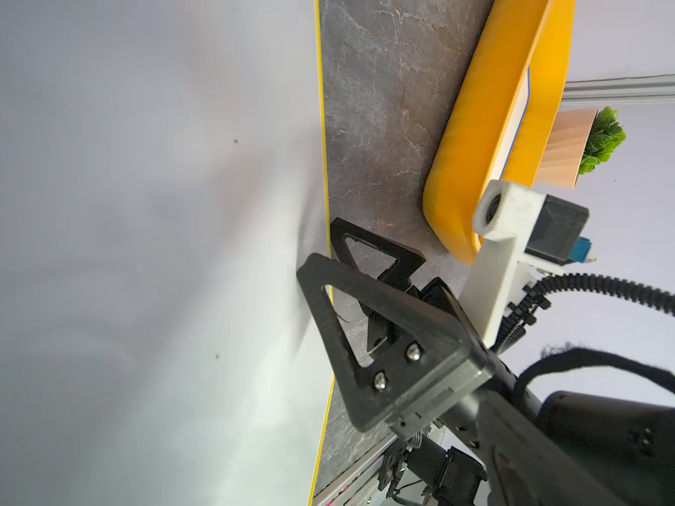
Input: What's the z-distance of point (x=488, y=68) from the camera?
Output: 29.2 centimeters
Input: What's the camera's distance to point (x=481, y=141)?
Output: 27.3 centimeters
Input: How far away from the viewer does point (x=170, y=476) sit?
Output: 6.7 centimeters
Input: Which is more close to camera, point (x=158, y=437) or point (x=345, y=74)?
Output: point (x=158, y=437)
